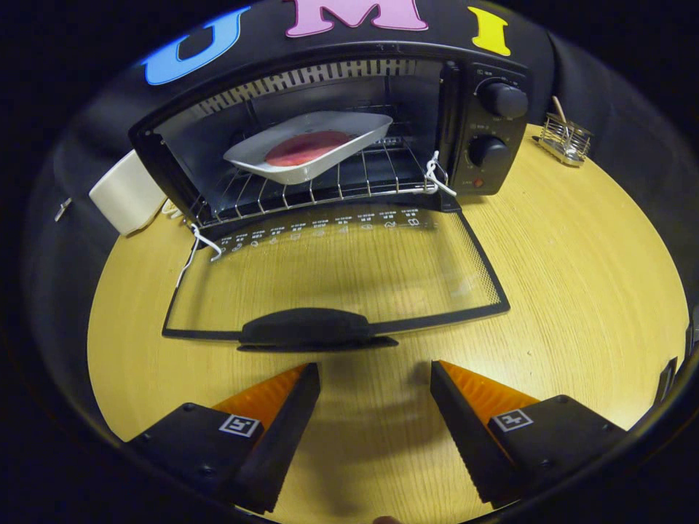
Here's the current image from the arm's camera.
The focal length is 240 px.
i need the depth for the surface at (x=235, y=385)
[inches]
~6.4 in
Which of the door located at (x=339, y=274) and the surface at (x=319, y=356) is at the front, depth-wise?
The surface at (x=319, y=356)
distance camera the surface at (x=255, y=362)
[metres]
~0.172 m
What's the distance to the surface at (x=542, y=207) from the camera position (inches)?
~8.7 in
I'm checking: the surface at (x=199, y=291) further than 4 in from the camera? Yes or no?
Yes
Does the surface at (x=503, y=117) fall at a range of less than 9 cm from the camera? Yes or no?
No
